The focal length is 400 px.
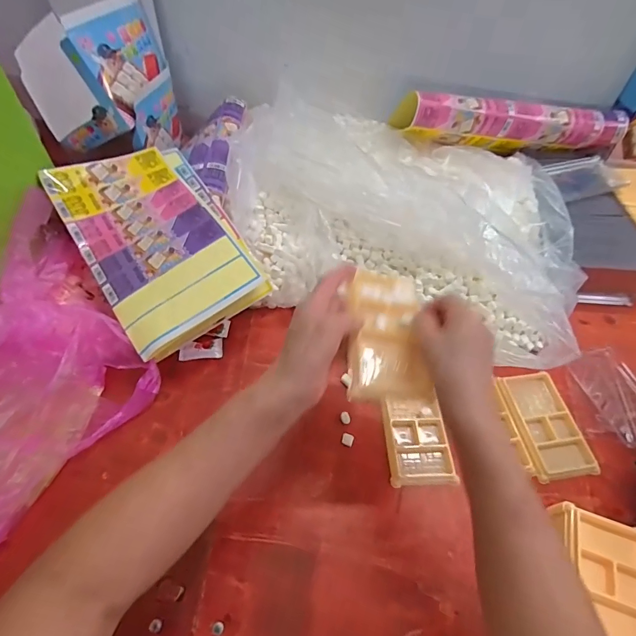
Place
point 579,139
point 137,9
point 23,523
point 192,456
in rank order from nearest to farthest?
point 192,456, point 23,523, point 137,9, point 579,139

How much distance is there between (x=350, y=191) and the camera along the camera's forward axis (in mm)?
552

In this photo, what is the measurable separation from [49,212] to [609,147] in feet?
3.074

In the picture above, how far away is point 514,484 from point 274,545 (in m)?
0.257

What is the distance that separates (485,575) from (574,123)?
73.2 centimetres

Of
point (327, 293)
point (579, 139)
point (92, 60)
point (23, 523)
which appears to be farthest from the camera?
point (579, 139)

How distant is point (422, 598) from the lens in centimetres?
40.4

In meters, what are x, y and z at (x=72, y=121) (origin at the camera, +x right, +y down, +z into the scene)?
(-0.406, -0.324, 0.656)

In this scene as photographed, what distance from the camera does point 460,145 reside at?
0.703 meters

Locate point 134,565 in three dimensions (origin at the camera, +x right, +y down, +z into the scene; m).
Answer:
(-0.123, 0.166, 0.267)

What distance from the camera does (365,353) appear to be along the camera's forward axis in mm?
370

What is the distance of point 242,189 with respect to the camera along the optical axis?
576 mm

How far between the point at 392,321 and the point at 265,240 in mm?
290

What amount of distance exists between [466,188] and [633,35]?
48.5 centimetres

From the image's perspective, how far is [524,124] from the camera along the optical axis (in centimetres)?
67.9

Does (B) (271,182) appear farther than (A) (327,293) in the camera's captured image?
Yes

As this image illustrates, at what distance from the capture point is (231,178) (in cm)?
56.8

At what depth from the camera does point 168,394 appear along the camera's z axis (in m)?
0.509

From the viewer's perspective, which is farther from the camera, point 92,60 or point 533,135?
point 533,135

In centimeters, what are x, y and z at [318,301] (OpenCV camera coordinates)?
(0.1, -1.5, 35.3)

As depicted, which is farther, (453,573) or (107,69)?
(107,69)

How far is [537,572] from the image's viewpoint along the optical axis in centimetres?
27.3

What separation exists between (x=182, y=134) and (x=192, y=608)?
2.546 feet
